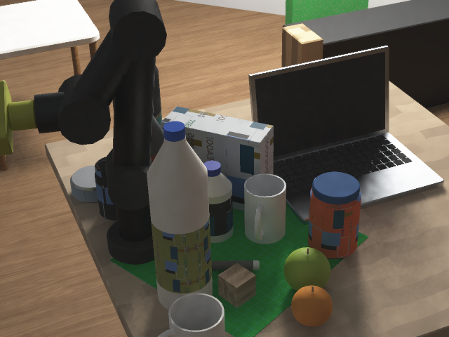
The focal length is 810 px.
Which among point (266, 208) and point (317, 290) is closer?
point (317, 290)

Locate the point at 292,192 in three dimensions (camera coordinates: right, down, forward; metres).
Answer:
(0.126, 0.044, 1.509)

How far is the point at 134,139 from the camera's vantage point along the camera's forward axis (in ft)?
4.11

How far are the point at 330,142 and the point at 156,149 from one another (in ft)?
1.32

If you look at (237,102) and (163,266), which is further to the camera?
(237,102)

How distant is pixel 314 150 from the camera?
163.0cm

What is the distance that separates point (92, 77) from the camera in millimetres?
1190

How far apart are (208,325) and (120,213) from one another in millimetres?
254

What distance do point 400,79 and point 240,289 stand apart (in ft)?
6.66

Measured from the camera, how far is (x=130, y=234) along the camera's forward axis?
1.35 meters

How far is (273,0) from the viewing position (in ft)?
13.29

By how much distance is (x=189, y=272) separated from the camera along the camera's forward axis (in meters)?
1.22

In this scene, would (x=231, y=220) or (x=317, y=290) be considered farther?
(x=231, y=220)

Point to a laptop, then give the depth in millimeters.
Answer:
(336, 128), 1631 millimeters

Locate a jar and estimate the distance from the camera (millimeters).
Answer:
[334, 214], 1305 millimeters

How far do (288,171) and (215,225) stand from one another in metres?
0.25

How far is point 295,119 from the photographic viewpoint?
62.45 inches

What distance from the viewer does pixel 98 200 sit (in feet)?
4.79

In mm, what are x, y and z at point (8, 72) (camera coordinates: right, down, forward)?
(-965, -427, 3602)
